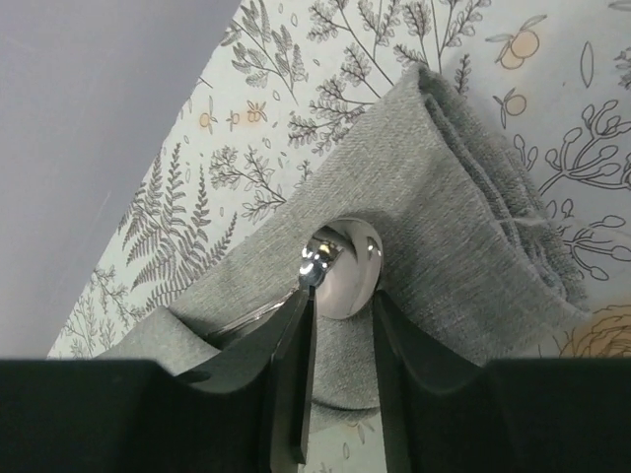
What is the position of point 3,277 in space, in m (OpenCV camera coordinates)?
(-0.242, 0.032, 0.346)

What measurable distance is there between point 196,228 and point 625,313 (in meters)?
0.205

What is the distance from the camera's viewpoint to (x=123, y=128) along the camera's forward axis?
307mm

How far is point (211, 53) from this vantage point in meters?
0.250

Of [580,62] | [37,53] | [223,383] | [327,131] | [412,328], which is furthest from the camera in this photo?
[37,53]

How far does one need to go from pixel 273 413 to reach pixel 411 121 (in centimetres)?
9.0

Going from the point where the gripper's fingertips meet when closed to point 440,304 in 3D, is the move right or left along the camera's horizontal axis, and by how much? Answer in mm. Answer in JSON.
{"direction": "right", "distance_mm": 29}

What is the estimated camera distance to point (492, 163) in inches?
4.84

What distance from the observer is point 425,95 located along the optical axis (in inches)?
4.98

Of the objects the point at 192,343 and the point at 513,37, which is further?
the point at 192,343

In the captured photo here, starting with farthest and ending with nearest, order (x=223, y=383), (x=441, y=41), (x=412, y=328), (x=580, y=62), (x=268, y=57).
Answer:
1. (x=268, y=57)
2. (x=441, y=41)
3. (x=580, y=62)
4. (x=412, y=328)
5. (x=223, y=383)

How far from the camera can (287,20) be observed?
20.9 centimetres

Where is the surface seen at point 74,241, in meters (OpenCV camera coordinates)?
(-0.194, 0.005, 0.355)

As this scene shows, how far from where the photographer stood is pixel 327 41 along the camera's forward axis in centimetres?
19.2

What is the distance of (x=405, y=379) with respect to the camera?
71 mm

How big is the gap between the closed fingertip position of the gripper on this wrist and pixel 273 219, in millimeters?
45

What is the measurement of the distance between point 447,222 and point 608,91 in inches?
2.50

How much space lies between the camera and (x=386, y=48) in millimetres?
171

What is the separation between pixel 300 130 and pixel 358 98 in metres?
0.033

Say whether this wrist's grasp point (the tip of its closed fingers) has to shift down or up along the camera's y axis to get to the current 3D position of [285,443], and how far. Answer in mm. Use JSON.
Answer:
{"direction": "down", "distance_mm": 22}

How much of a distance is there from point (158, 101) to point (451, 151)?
232mm

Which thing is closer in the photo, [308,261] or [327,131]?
[308,261]

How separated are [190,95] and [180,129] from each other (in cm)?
2.2

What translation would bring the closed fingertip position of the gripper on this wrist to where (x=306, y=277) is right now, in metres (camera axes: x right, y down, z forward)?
(-0.012, -0.006, 0.000)

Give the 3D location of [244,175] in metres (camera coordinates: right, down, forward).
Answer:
(-0.036, -0.031, 0.222)

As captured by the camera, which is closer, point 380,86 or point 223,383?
point 223,383

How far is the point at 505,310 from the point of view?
11.7 centimetres
